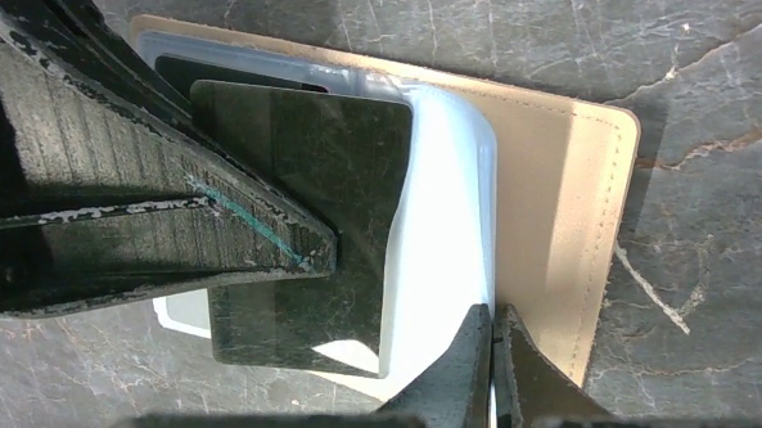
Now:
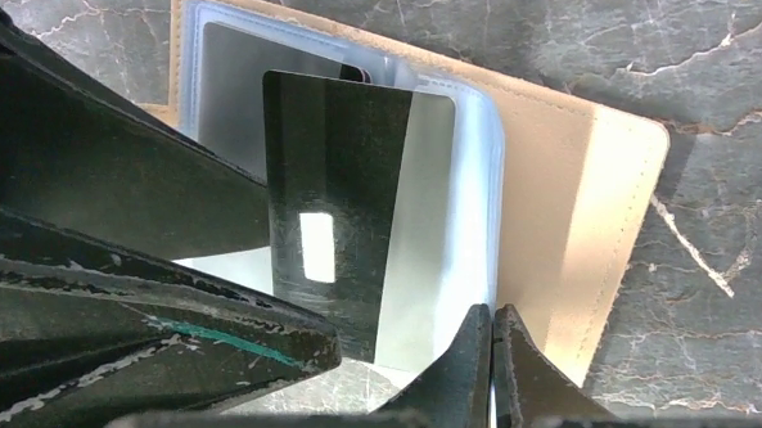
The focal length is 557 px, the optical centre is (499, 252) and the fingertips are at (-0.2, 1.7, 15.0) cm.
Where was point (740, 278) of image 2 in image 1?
[695, 314]
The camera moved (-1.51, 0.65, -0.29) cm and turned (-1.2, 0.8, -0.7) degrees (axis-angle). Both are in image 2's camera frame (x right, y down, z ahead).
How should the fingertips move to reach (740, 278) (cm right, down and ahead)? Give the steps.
Match in image 1: (695, 314)
Lens distortion: small
Corrected for the turn = (695, 314) rotated by (1.2, -0.8, 0.7) degrees = (685, 304)
Disparity in x = 685 - 740 = -55 px
Pixels from centre = 685 - 499 = 186 px
Depth = (focal length × move right - pixels from centre × move ahead) / disparity = (557 × (-1.51) - 186 × (-0.29)) / (-55) = (-841.07 - (-53.94)) / (-55) = -787.13 / (-55) = 14.3 cm
Right of the camera = (x - centre x) × depth / focal length = (740 - 499) × 14.3 / 557 = 6.2 cm
Down from the camera = (y - centre y) × depth / focal length = (278 - 252) × 14.3 / 557 = 0.7 cm
Offset = (right, down, depth) - fingertips = (6.2, 0.7, 14.3) - (-0.2, 1.7, 15.0) = (6.4, -1.0, -0.7) cm
Is that point where the fingertips would close? no
